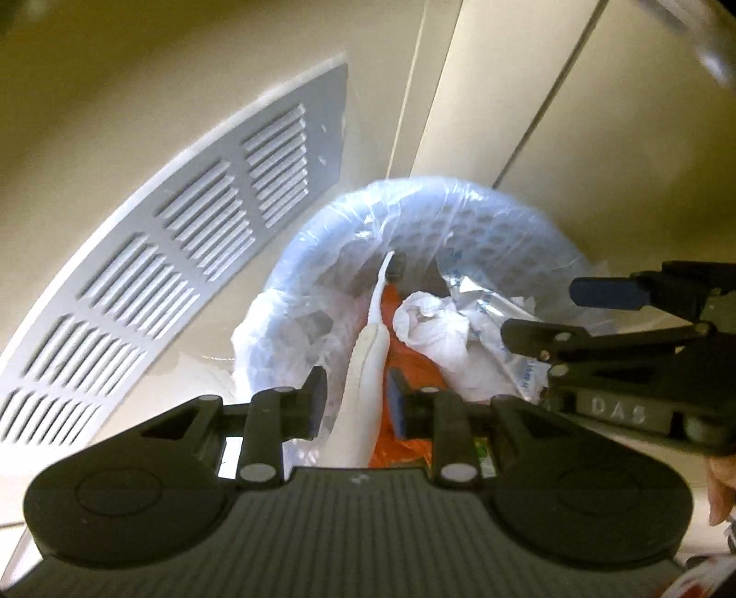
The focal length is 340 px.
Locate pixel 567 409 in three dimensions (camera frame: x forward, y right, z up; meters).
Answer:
(0.105, 0.076, -0.043)

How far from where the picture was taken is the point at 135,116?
6.5 cm

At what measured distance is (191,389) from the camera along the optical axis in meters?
0.194

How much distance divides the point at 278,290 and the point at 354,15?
13.7 centimetres

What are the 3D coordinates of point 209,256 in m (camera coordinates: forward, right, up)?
(0.134, -0.062, 0.014)

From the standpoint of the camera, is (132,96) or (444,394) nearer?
(132,96)

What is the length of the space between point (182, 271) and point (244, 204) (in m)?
0.037

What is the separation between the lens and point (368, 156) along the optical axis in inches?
7.70

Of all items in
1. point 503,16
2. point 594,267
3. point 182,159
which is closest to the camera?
point 182,159

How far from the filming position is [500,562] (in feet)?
0.119

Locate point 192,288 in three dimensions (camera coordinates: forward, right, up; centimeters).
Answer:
(13.8, -7.2, 0.1)

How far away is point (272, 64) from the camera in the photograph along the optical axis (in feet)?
0.295

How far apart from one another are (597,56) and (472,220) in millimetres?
144

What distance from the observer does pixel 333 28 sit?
9.6cm

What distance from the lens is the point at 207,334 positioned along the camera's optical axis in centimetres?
17.5

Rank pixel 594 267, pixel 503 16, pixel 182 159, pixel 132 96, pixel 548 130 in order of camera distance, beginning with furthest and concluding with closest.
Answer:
1. pixel 594 267
2. pixel 548 130
3. pixel 503 16
4. pixel 182 159
5. pixel 132 96

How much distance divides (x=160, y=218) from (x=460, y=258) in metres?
0.210

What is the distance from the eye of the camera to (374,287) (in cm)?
24.6

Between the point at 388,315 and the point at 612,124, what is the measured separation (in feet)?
0.614

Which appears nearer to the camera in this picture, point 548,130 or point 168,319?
point 168,319

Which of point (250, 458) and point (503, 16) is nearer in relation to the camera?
point (250, 458)

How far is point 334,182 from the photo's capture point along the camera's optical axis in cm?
18.4

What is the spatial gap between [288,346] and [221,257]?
0.062 meters
